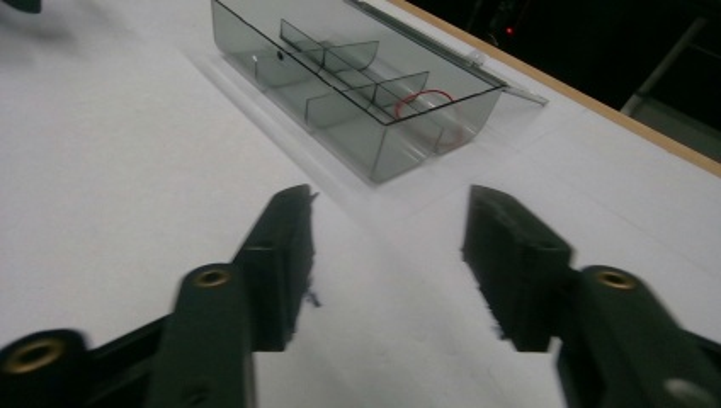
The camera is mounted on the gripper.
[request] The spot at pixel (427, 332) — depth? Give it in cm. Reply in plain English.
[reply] In this image, the depth of the spot at pixel (427, 332) is roughly 15.8 centimetres.
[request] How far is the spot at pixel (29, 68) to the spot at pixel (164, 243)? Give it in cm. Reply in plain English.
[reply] The distance separating the spot at pixel (29, 68) and the spot at pixel (164, 243) is roughly 17.7 centimetres.
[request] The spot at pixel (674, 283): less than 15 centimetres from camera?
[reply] No.
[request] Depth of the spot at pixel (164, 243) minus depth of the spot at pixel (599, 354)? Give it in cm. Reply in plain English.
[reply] The depth of the spot at pixel (164, 243) minus the depth of the spot at pixel (599, 354) comes out to 10.5 centimetres.
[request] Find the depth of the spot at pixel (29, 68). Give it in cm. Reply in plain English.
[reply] The spot at pixel (29, 68) has a depth from the camera of 23.5 centimetres.
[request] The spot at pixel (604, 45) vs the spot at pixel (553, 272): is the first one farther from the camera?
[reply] Yes.
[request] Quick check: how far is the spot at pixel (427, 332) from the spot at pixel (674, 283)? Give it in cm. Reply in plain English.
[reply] Measured point to point, the spot at pixel (427, 332) and the spot at pixel (674, 283) are 16.3 centimetres apart.
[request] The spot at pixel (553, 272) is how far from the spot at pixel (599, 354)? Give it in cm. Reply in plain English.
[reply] The 3D distance between the spot at pixel (599, 354) and the spot at pixel (553, 272) comes to 1.8 centimetres.
